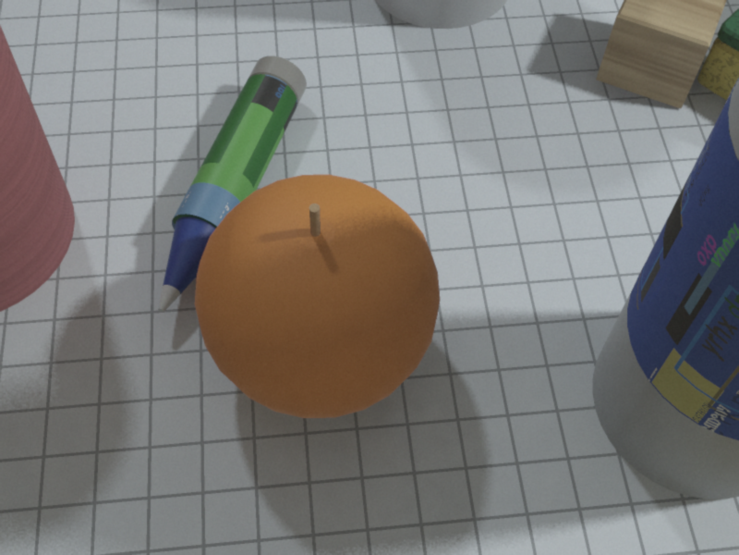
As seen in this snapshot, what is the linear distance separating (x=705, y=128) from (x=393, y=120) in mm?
109

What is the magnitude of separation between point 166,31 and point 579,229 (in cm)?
16.7

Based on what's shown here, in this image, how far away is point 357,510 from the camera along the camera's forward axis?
25.5cm

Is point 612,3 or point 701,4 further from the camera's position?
point 612,3

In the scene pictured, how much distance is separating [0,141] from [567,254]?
6.72 inches

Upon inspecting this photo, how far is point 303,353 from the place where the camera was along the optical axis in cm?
22.6

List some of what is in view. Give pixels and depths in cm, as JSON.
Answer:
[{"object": "marker", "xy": [232, 166], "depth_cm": 29.3}]

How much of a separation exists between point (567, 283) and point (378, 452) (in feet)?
0.269

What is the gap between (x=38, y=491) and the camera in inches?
10.08

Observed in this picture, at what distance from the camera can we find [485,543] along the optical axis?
252 mm

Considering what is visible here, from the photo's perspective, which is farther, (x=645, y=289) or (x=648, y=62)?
(x=648, y=62)

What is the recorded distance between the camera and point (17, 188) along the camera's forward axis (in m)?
0.258

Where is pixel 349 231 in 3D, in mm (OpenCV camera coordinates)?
(-5, -11, 231)

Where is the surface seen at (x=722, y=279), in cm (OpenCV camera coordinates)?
(7.1, 0.0, 19.0)

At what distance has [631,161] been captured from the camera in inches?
12.66

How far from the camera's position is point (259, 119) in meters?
0.303

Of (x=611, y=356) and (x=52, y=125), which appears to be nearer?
(x=611, y=356)

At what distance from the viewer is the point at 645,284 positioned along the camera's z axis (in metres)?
0.228
